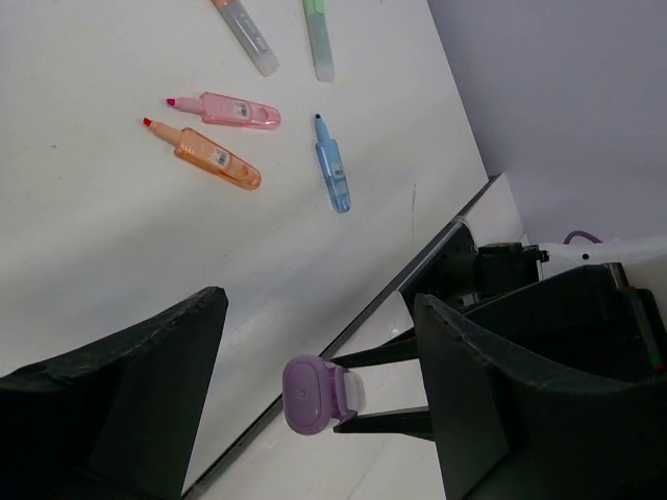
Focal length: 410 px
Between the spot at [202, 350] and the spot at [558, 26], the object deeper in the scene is the spot at [558, 26].
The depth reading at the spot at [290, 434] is 40.0 centimetres.
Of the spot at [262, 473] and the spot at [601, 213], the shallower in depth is the spot at [262, 473].
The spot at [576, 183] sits 69.6 centimetres from the camera.
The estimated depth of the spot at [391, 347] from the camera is 18.8 centimetres.
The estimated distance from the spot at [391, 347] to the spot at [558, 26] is 63.6 centimetres.
